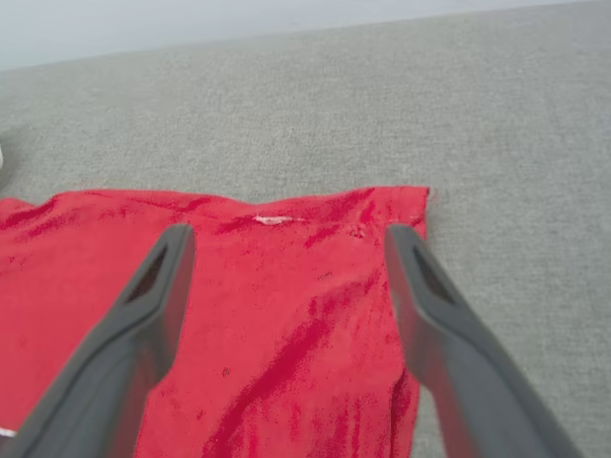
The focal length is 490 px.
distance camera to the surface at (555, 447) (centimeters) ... 6.5
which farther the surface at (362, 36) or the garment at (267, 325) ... surface at (362, 36)
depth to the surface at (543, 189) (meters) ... 0.250
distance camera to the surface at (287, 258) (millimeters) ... 240
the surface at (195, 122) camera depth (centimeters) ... 34.3
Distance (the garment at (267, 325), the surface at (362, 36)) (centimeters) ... 29.3
